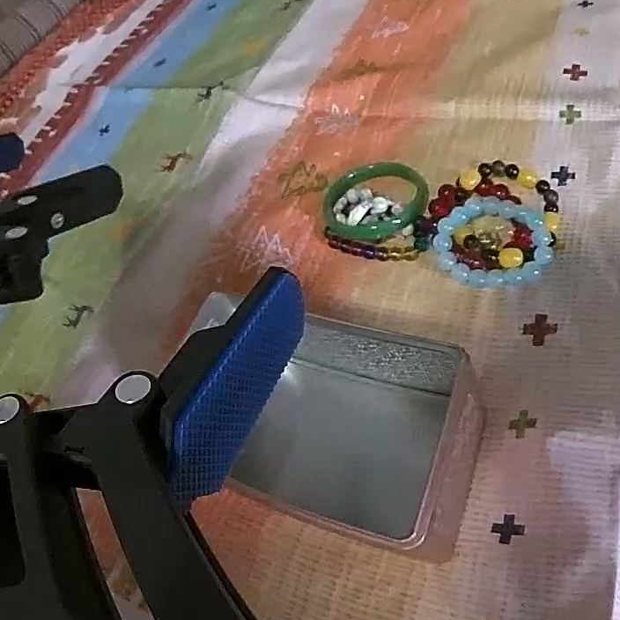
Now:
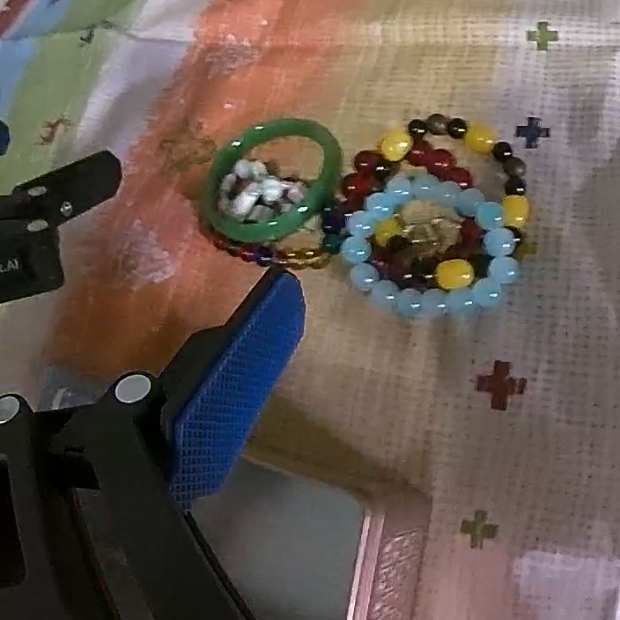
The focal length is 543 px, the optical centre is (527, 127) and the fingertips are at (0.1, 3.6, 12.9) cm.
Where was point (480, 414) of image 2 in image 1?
[524, 349]
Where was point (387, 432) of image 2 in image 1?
[457, 363]
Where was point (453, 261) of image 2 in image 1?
[510, 249]
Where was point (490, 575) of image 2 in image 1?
[529, 452]
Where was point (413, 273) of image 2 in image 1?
[481, 259]
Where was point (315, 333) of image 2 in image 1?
[405, 300]
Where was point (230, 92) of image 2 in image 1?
[337, 145]
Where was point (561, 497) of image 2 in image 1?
[580, 396]
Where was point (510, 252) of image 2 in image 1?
[549, 244]
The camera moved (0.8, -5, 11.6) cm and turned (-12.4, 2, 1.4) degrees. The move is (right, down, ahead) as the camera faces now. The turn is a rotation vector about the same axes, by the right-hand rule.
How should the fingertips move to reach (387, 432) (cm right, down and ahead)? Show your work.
Same point in image 1: (457, 363)
Lens distortion: too large to triangulate
Estimated depth: about 18.3 cm
Right of the camera: about -5.5 cm
Down from the camera: about 11.9 cm
Offset = (right, down, depth) - fingertips = (-5.5, 11.9, 18.3) - (0.1, 3.6, 12.9) = (-5.6, 8.3, 5.4) cm
Between the fingers? no
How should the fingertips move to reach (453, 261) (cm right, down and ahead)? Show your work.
Same point in image 1: (510, 249)
Lens distortion: small
Corrected for the turn = (510, 249) rotated by (12.4, -2, -1.4) degrees = (493, 130)
Disparity in y = 130 - 261 = -131 px
Pixels from centre = 130 - 127 = 3 px
Depth = (focal length * move down - pixels from centre * move ahead) / disparity = (543 * (-5) - 3 * 11.6) / (-131) = (-2715 - 34.8) / (-131) = -2749.8 / (-131) = 21.0 cm
Right of the camera = (x - centre x) * depth / focal length = (453 - 527) * 21.0 / 543 = -2.9 cm
Down from the camera = (y - centre y) * depth / focal length = (261 - 127) * 21.0 / 543 = 5.2 cm
Offset = (right, down, depth) - fingertips = (-2.9, 5.2, 21.0) - (0.1, 3.6, 12.9) = (-3.0, 1.6, 8.1) cm
Between the fingers? no
